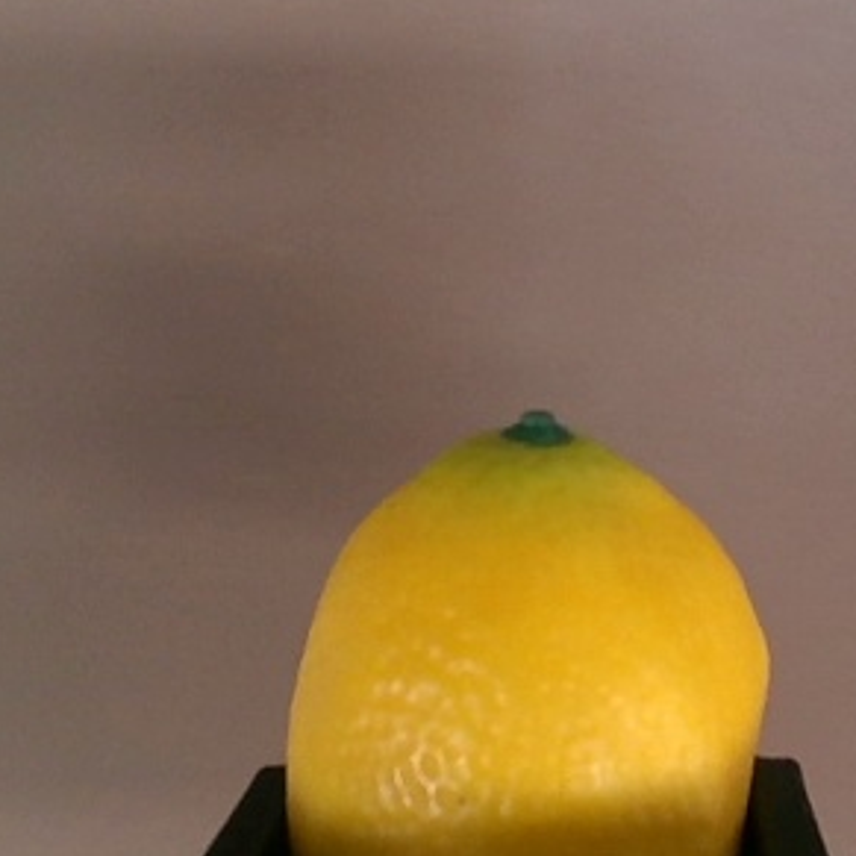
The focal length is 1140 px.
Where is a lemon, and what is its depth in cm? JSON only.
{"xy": [525, 722], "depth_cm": 11.9}
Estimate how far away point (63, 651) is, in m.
0.420
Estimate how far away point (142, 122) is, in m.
0.357
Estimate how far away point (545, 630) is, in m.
0.122
